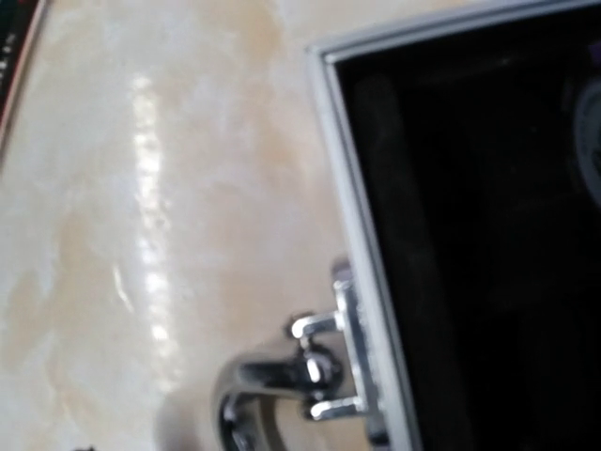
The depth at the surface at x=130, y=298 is 4.5 inches.
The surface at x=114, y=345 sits 4.5 inches from the camera.
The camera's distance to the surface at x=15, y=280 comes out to 4.7 inches.
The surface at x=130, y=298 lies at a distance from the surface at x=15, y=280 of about 1.5 inches.
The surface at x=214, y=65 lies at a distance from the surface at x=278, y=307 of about 2.4 inches.
